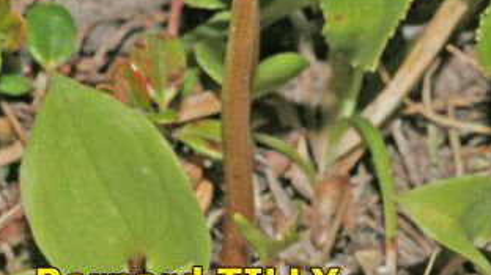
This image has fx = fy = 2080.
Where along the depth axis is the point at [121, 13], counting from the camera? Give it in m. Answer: 0.308 m or so.
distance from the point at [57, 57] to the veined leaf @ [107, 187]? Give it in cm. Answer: It's about 3.2 cm.
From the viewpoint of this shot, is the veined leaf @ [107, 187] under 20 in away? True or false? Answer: True.
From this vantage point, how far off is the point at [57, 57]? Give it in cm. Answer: The depth is 29.4 cm.
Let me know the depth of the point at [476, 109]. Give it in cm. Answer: Its depth is about 30.2 cm.
